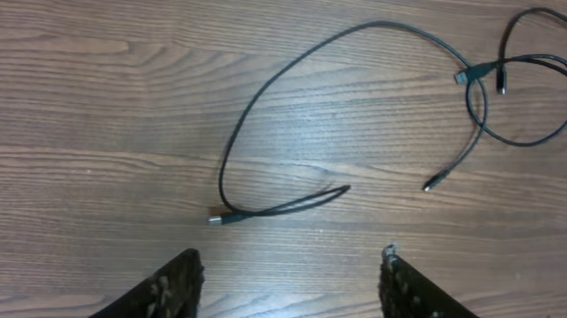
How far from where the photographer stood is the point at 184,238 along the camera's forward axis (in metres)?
0.372

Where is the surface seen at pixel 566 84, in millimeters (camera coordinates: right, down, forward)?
(391, -103, 420)

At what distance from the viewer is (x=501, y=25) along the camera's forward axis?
0.407 meters

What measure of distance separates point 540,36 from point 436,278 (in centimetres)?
35.5

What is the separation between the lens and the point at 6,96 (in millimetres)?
347

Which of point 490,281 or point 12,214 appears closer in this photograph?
point 12,214

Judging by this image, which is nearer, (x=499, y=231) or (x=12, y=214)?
(x=12, y=214)

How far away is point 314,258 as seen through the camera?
0.390 metres

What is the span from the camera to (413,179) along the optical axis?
0.401 m

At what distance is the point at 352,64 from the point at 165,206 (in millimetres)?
278

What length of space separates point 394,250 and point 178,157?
0.289 m

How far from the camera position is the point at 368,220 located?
1.300ft

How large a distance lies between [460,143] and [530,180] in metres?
0.117

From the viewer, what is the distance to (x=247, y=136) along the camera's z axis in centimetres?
37.6

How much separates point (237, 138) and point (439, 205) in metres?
0.272

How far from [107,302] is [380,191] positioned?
1.127ft

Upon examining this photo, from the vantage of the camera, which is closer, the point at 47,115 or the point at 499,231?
the point at 47,115

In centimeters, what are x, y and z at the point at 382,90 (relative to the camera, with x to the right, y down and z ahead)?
(12.4, -8.5, 39.2)

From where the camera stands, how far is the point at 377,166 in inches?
15.55

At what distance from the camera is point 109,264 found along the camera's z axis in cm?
36.4

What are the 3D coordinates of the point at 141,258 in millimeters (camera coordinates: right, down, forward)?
(-161, 113, 368)
